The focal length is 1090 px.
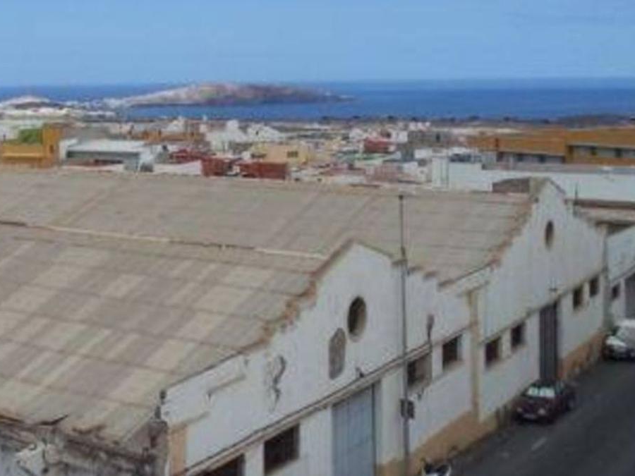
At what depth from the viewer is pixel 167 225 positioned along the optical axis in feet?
130

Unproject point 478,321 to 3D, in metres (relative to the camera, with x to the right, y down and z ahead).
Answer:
(4.75, 2.45, 32.11)

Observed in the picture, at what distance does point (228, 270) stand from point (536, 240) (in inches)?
559

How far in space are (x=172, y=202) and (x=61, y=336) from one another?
662 inches

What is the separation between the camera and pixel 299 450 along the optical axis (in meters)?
24.4

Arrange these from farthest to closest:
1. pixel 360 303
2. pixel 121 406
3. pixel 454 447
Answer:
pixel 454 447, pixel 360 303, pixel 121 406

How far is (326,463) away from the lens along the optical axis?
83.0ft

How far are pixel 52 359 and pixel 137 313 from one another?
7.28ft

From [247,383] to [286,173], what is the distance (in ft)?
169

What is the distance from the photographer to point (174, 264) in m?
27.7

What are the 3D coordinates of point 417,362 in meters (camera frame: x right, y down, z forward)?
(2.67, 3.34, 29.18)

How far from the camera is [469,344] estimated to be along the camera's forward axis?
31743 millimetres

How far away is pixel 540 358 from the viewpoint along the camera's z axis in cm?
3756

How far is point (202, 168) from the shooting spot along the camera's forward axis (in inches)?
3010

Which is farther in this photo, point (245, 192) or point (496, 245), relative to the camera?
point (245, 192)

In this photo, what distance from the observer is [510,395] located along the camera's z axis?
114 ft

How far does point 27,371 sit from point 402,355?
9315mm

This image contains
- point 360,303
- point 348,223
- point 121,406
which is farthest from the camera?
point 348,223

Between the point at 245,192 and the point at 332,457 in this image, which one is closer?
the point at 332,457

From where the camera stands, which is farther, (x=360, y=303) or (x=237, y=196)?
(x=237, y=196)

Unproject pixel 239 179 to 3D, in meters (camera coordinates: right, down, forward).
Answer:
(-3.12, -2.35, 43.84)

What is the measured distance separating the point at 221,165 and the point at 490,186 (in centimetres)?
2063

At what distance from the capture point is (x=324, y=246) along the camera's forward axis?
3635 centimetres
